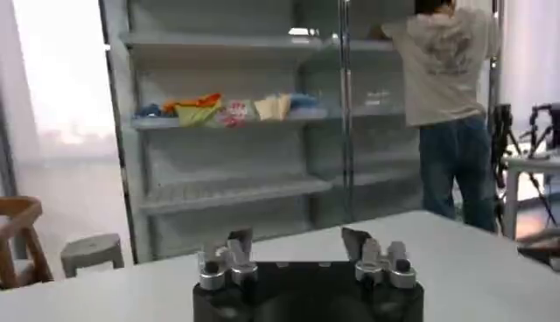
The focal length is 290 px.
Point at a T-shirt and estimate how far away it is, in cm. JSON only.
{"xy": [446, 45], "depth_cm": 140.2}
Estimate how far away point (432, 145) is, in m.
1.515
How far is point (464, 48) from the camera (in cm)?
140.2
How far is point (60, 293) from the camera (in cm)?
48.2
